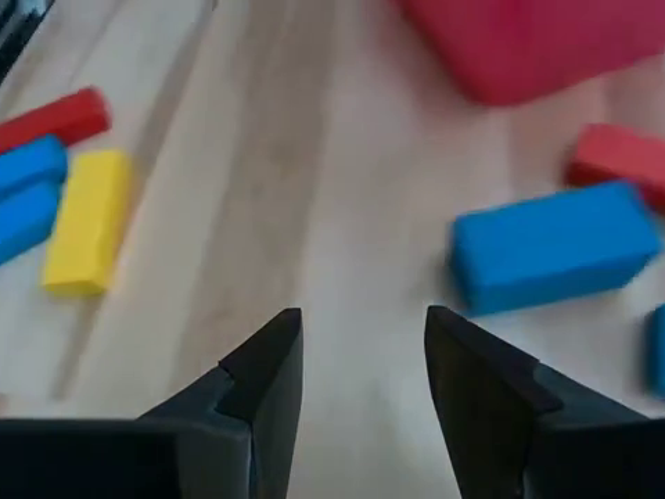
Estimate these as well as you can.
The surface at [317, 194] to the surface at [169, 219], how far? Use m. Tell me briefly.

It comes to 0.074 m.

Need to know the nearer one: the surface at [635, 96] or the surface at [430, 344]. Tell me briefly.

Looks like the surface at [430, 344].

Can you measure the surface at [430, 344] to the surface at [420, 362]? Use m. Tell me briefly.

0.072 m or so.

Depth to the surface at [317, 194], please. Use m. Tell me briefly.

Somewhere near 0.211 m.

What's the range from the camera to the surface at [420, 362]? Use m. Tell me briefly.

The surface at [420, 362] sits about 0.167 m away.

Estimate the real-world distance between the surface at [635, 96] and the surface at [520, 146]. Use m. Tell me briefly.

approx 0.060 m

